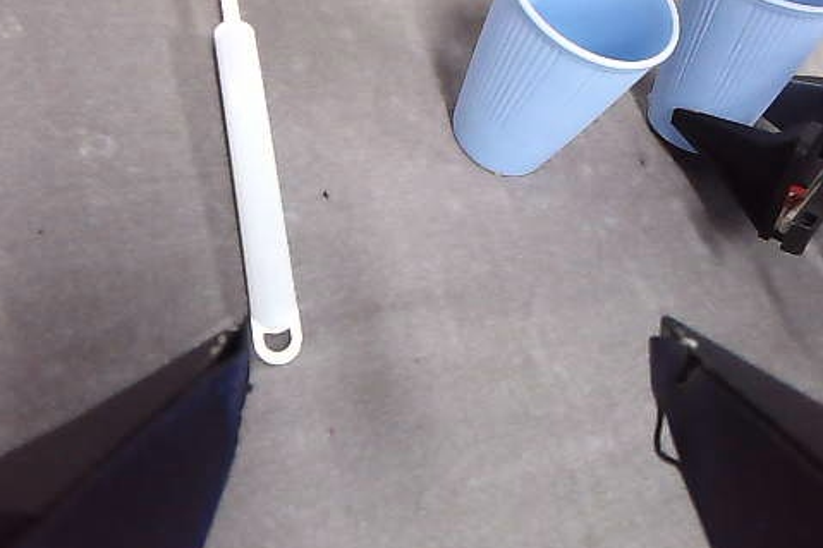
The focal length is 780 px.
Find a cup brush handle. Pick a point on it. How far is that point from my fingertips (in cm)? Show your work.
Where the fingertips would meet: at (452, 347), depth ≈ 13.3 cm
Cup brush handle: at (274, 304), depth ≈ 31.3 cm
Forward = object depth - fingertip depth = 31.3 - 13.3 = 18.0 cm
Right of the fingertips ≈ -7.2 cm
Down from the fingertips ≈ 1.9 cm
Distance = √(forward² + right² + down²) = √(18.0² + (-7.2)² + 1.9²) = 19.5 cm
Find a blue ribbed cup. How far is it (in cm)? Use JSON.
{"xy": [583, 18], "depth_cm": 39.3}
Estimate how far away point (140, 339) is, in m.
0.300
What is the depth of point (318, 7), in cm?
42.8
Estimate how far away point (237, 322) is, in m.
0.317
